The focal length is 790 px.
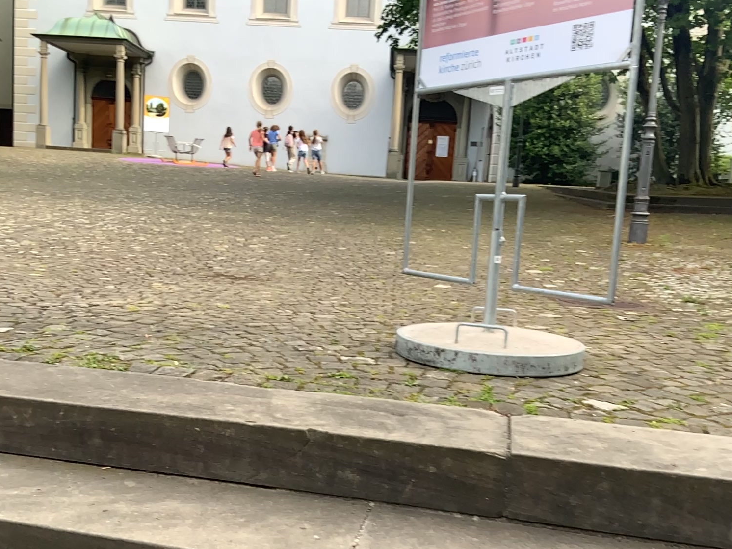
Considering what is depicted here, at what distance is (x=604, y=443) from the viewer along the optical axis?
1.71 meters

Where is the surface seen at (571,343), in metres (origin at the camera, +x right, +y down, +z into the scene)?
(0.69, 0.23, 2.67)

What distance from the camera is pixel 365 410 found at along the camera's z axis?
195cm

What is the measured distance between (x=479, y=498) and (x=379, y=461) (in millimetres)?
222

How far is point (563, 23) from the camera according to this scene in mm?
2540

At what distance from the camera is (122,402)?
1865 mm

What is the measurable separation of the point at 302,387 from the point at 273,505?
1.83ft

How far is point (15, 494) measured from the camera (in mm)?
1612

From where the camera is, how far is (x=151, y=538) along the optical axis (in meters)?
1.47

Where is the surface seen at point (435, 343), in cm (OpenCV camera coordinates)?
(22, 23, 257)

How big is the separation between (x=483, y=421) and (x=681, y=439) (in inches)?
16.7

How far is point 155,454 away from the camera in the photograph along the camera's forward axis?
5.86ft

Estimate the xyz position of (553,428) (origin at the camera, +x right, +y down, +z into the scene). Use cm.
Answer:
(42, 35, 180)

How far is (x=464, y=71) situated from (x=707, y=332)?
1.78m

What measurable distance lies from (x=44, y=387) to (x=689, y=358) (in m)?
2.32

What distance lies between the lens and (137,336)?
285 centimetres

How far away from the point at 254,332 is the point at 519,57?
4.60ft

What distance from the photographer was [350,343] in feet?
9.69
